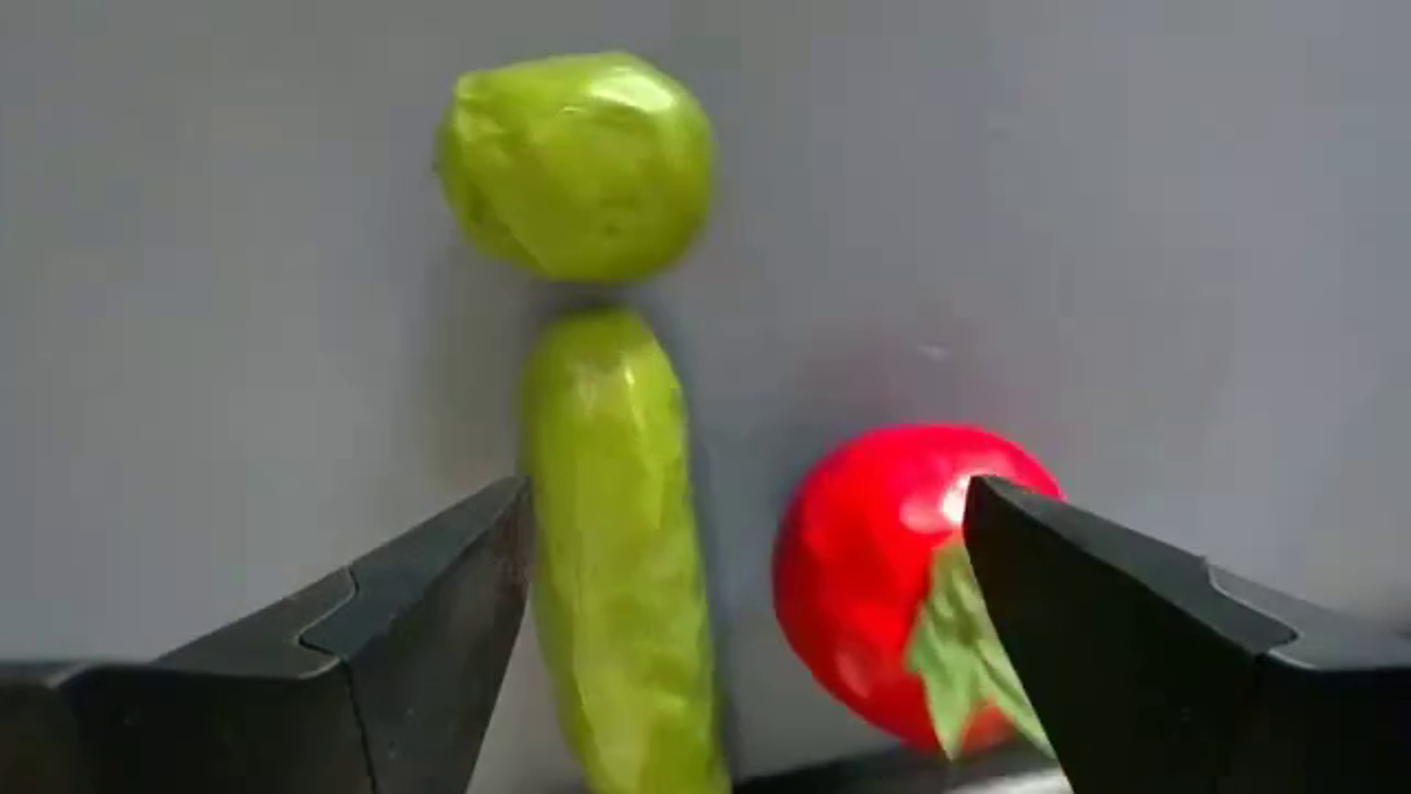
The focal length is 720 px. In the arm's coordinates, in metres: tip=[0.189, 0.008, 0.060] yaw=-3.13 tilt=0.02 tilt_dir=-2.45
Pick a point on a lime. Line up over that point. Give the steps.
Lime: pixel (578, 164)
Spot straight below the gripper: (741, 370)
Offset right in the picture ≈ -0.031 m
Offset up in the picture ≈ 0.050 m
Picture right, in the arm's axes = (cos(yaw), sin(yaw)) = (cos(-3.13), sin(-3.13)) = (-1.000, -0.012)
Picture up, in the arm's axes = (-sin(yaw), cos(yaw)) = (0.012, -1.000)
Move = offset right × picture right + offset up × picture up = -0.031 × (-1.000, -0.012) + 0.050 × (0.012, -1.000) = (0.032, -0.050) m
Goal = tip + move = (0.189, 0.008) + (0.032, -0.050) = (0.221, -0.042) m
Length of the move = √(0.032² + (-0.050)²) = 0.059 m
Lined up before moving (within 0.02 m)? 0.059 ≥ 0.02, so no
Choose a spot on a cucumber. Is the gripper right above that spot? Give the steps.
Cucumber: pixel (622, 550)
Spot straight below the gripper: (741, 370)
Offset right in the picture ≈ -0.027 m
Offset up in the picture ≈ -0.027 m
Picture right, in the arm's axes = (cos(yaw), sin(yaw)) = (cos(-3.13), sin(-3.13)) = (-1.000, -0.012)
Picture up, in the arm's axes = (-sin(yaw), cos(yaw)) = (0.012, -1.000)
Move = offset right × picture right + offset up × picture up = -0.027 × (-1.000, -0.012) + (-0.027) × (0.012, -1.000) = (0.027, 0.027) m
Goal = tip + move = (0.189, 0.008) + (0.027, 0.027) = (0.216, 0.035) m
Length of the move = √(0.027² + 0.027²) = 0.038 m
Lined up (within 0.02 m)? 0.038 ≥ 0.02, so no
